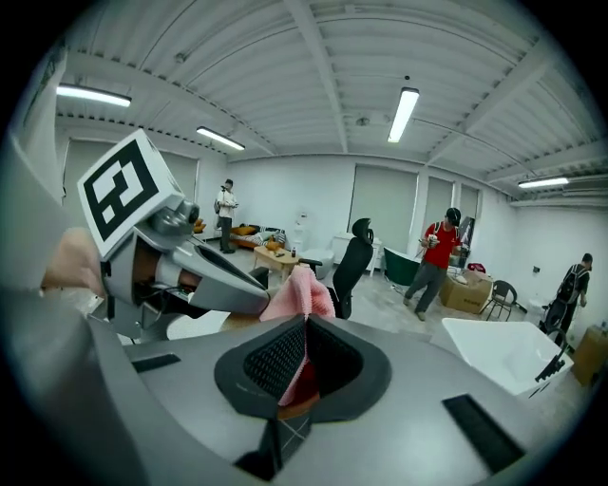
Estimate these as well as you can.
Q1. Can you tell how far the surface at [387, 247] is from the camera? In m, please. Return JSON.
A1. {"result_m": 3.29}

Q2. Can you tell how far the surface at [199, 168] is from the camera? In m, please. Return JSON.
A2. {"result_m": 3.33}

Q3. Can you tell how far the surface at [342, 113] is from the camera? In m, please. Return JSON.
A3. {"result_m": 1.66}

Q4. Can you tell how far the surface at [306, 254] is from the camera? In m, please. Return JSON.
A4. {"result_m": 2.86}

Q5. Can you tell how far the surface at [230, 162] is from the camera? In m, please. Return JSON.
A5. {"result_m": 4.07}

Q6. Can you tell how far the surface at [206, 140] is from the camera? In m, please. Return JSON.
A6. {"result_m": 2.81}

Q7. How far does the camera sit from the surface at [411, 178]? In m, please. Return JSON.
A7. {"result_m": 2.85}

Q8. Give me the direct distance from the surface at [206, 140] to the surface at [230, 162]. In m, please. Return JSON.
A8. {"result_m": 1.26}

